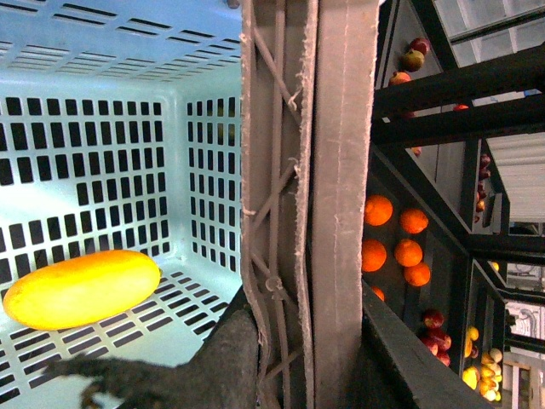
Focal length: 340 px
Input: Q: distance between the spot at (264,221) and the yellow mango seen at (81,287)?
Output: 25.9cm
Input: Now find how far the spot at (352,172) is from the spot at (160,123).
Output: 32.6cm
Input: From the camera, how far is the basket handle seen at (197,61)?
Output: 26.2cm
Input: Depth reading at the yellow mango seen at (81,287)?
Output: 27.8cm
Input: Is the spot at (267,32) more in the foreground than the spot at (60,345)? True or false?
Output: True
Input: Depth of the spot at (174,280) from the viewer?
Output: 36.3cm
